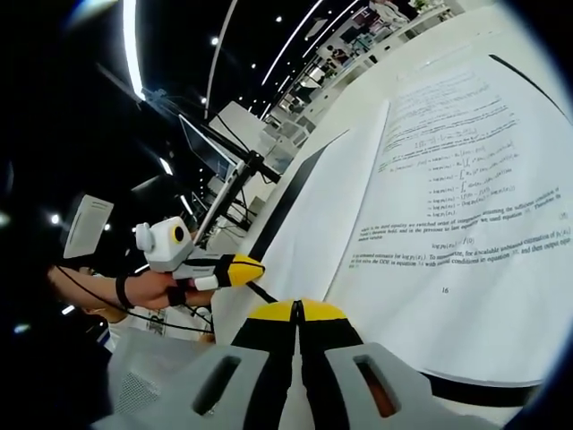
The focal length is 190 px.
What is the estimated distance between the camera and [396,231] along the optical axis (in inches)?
4.02

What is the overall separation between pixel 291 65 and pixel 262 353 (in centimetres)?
599.7

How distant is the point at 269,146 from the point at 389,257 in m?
4.32

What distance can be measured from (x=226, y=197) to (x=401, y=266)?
506 mm

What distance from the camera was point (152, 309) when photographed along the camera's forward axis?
23.0 cm

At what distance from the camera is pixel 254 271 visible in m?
0.25

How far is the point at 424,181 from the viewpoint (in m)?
0.10

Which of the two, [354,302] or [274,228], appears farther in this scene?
[274,228]

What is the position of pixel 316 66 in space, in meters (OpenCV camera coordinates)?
(0.633, -4.209, 3.959)

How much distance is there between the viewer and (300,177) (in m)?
0.40

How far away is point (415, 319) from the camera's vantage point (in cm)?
6.0

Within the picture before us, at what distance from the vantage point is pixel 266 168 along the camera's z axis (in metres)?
0.66

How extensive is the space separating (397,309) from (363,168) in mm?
149

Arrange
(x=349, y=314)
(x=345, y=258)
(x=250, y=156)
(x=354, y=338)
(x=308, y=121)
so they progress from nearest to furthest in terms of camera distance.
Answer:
1. (x=354, y=338)
2. (x=349, y=314)
3. (x=345, y=258)
4. (x=250, y=156)
5. (x=308, y=121)

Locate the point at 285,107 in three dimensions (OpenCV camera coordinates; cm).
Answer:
(-23.4, -306.2, 458.6)

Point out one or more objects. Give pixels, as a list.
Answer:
- printed page (466, 225)

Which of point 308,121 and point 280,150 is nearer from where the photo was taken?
point 308,121

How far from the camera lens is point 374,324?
3.03 inches
